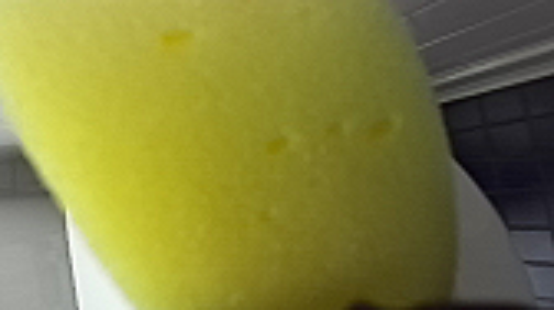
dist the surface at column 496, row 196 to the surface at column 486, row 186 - 2.0 cm
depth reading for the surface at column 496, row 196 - 45.7 cm
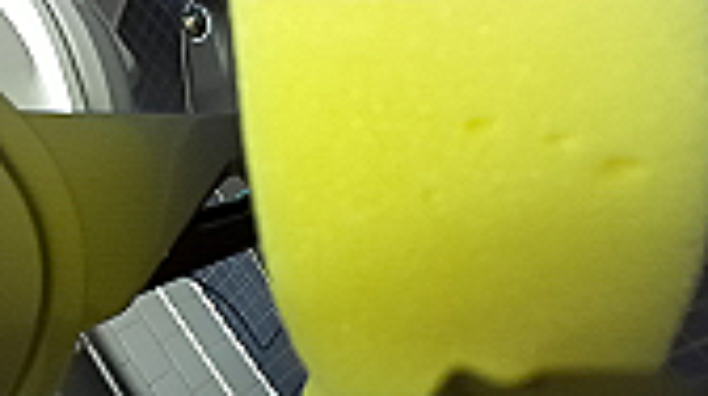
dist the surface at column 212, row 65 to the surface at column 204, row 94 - 5.1 cm
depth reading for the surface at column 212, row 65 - 59.0 cm
